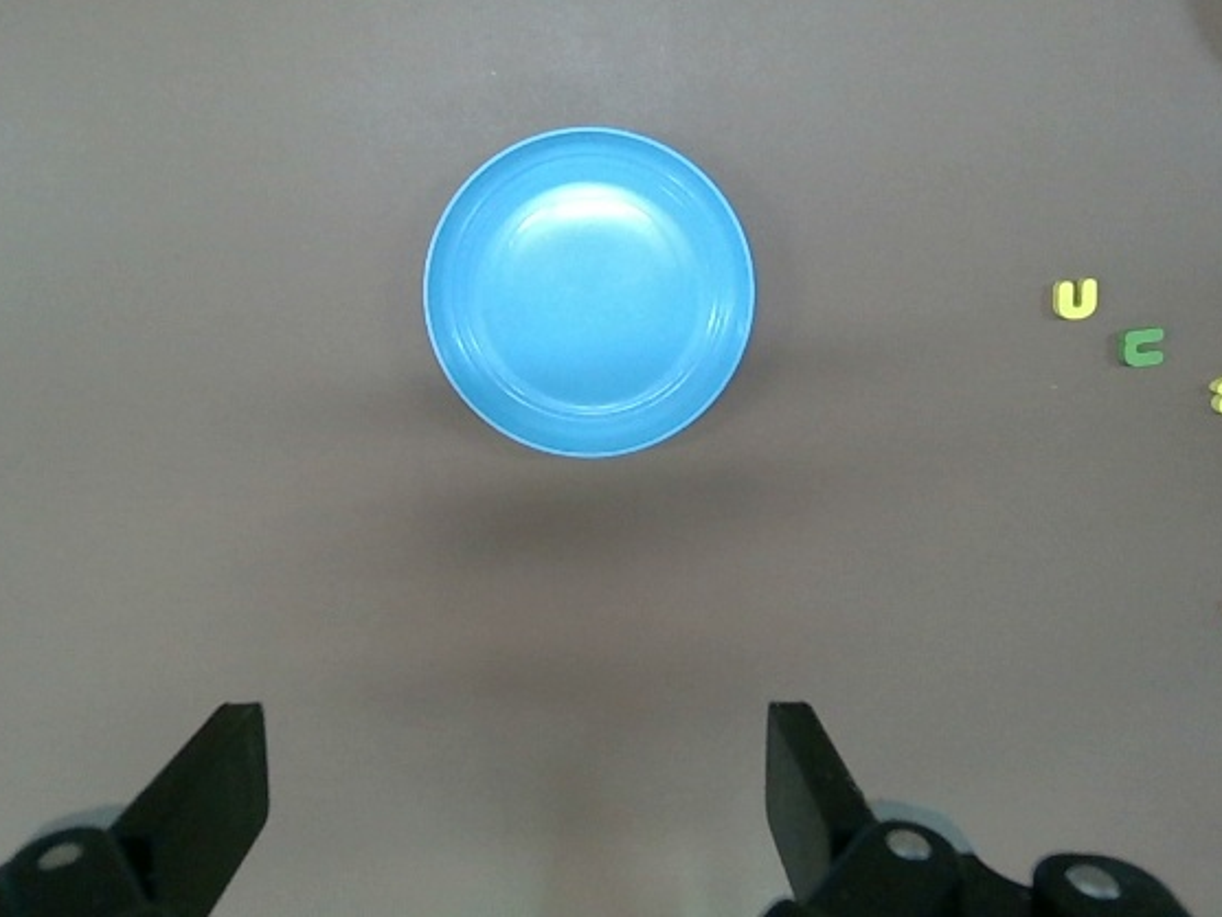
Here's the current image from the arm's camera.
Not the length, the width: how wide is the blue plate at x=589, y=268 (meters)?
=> approx. 0.197 m
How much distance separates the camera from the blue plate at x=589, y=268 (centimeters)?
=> approx. 52.2 cm
